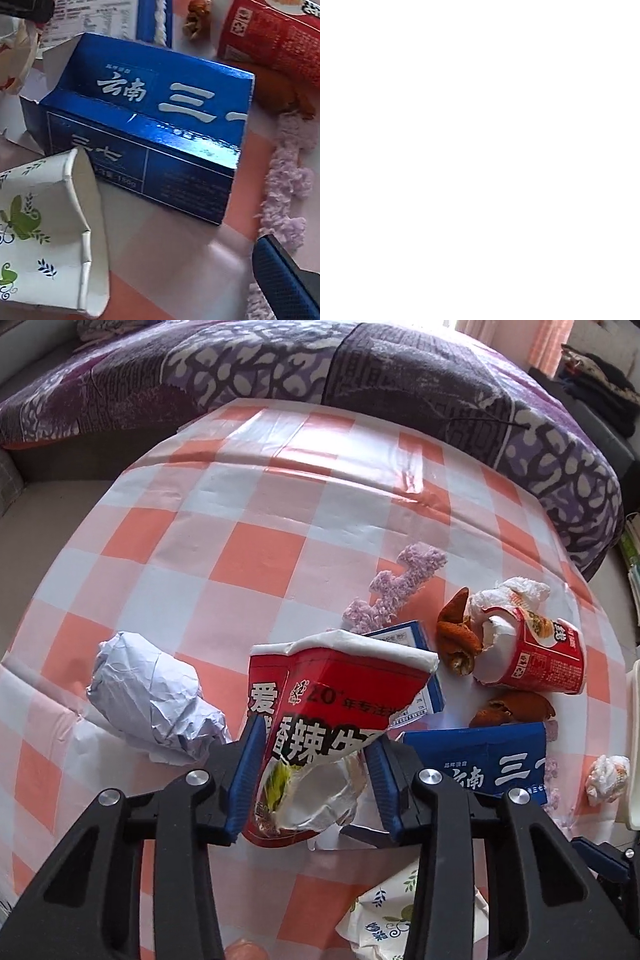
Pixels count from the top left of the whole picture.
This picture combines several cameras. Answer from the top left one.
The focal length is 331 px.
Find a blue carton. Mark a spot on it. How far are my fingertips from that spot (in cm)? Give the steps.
Where the fingertips would meet: at (123, 239), depth ≈ 12.9 cm
Blue carton: at (147, 126), depth ≈ 15.6 cm
Ahead = object depth - fingertip depth = 15.6 - 12.9 = 2.7 cm
Right of the fingertips ≈ 1.2 cm
Down from the fingertips ≈ -4.7 cm
Straight-line distance = √(ahead² + right² + down²) = √(2.7² + 1.2² + (-4.7)²) = 5.6 cm
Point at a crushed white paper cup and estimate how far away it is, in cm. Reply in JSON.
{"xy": [35, 244], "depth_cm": 15.0}
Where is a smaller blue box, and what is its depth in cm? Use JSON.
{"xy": [121, 8], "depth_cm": 20.9}
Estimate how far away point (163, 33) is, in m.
0.206
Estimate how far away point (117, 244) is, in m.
0.170
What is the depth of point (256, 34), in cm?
16.8
